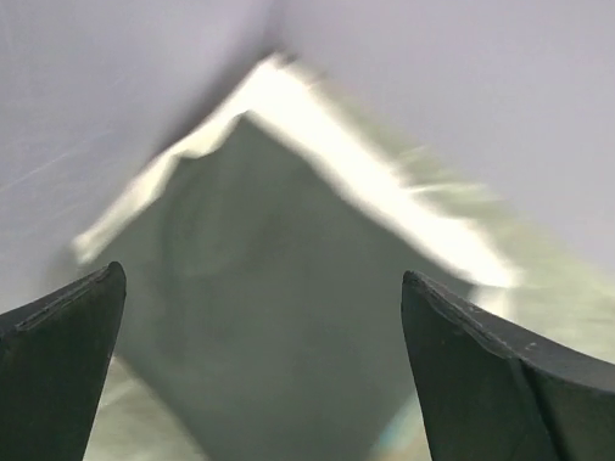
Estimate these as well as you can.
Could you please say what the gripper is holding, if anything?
Nothing that can be seen.
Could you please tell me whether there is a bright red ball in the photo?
No, there is no bright red ball in view.
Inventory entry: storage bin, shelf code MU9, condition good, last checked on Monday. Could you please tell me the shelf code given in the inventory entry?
The shelf code is MU9.
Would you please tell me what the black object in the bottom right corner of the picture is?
It appears to be one of the gripper's fingers.
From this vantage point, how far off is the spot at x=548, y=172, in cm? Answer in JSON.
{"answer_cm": 41.2}
